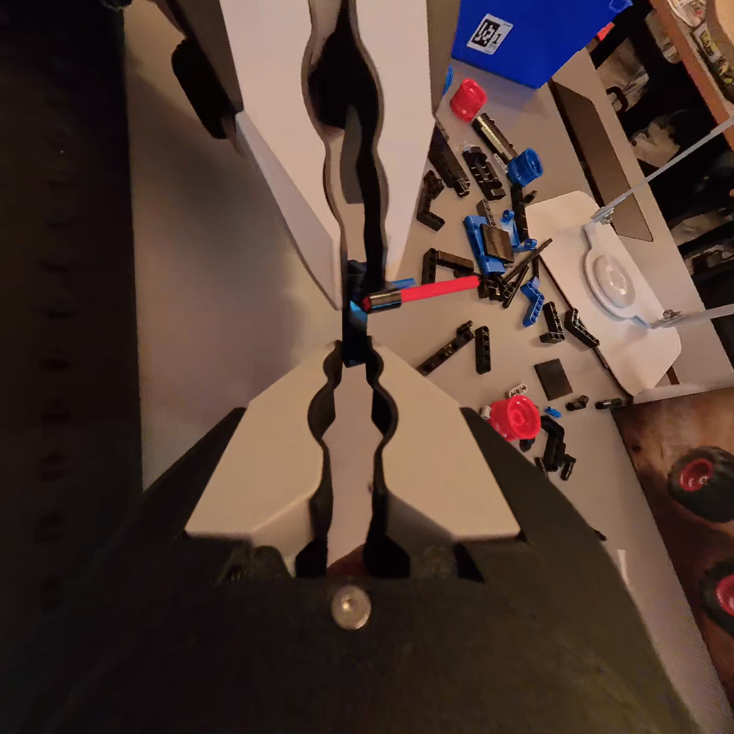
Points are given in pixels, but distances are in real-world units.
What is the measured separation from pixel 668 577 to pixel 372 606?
36.3 cm

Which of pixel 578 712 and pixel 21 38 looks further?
pixel 21 38

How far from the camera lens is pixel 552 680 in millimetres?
43

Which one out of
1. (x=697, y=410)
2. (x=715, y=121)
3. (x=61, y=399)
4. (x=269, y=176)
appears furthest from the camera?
(x=715, y=121)

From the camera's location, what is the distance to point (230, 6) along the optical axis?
0.301 ft

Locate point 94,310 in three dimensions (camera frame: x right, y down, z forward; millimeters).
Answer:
(-121, -24, 142)

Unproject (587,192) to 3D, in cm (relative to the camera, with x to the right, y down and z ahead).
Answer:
(27.3, -21.7, 43.9)

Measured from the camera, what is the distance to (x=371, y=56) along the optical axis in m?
0.107

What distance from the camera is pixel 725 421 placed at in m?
0.251

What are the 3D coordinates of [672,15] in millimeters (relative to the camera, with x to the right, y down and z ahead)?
(1142, -1323, 1354)

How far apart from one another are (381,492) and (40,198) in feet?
0.634

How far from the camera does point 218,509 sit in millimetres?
65

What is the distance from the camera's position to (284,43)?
9.8cm

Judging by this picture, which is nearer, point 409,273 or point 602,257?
point 409,273

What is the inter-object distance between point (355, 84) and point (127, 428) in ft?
0.525

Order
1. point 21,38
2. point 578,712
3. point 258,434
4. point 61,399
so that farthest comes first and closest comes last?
1. point 21,38
2. point 61,399
3. point 258,434
4. point 578,712

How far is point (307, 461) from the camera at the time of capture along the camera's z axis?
77 millimetres

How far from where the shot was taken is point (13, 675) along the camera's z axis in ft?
0.323

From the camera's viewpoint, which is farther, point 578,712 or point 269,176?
point 269,176

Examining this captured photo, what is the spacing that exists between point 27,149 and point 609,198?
22.82 inches

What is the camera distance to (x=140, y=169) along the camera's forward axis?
18.9 cm

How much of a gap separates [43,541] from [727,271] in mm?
1606

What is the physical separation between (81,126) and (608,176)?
23.24 inches
